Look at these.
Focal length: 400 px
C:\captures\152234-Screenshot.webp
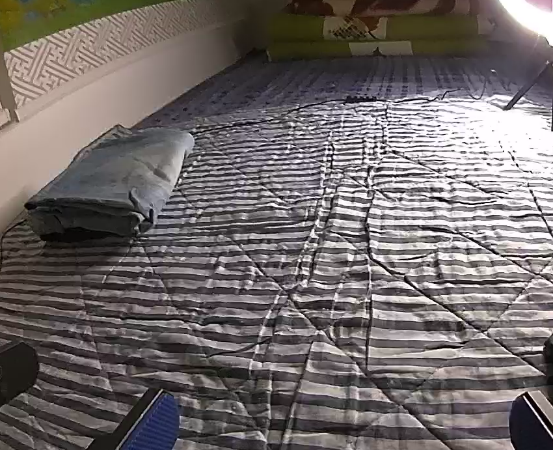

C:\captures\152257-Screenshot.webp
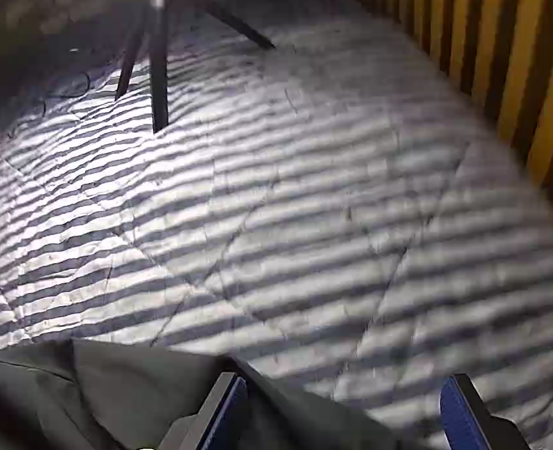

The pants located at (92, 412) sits 19 centimetres from the camera.
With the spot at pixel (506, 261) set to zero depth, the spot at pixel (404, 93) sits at 14 centimetres.
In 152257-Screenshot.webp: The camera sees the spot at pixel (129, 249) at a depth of 30 centimetres.
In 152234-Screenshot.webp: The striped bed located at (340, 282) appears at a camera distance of 41 centimetres.
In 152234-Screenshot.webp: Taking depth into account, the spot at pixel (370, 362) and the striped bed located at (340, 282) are 11 centimetres apart.
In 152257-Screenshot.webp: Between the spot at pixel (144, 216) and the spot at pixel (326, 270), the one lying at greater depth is the spot at pixel (144, 216).
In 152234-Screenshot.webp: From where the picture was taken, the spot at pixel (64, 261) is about 58 centimetres away.
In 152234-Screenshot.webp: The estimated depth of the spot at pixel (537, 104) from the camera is 77 centimetres.
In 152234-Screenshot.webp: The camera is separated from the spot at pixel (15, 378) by 12 centimetres.
